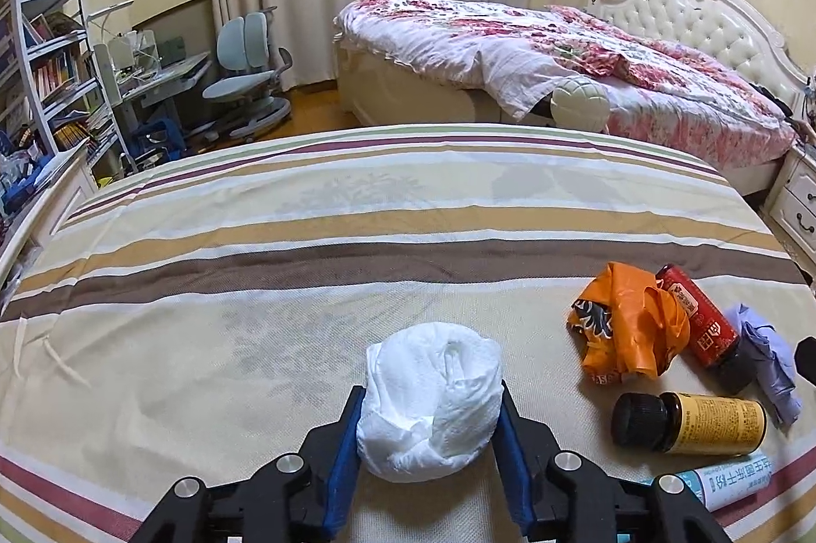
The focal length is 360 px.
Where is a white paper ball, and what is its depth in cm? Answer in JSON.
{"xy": [432, 402], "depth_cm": 9.5}
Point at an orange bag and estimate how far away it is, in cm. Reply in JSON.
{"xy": [625, 323], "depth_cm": 10.9}
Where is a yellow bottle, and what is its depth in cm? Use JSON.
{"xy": [690, 422], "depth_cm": 9.7}
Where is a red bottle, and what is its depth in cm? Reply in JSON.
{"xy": [696, 317], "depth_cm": 13.0}
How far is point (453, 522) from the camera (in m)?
0.10
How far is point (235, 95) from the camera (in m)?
1.53
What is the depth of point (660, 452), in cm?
10.5
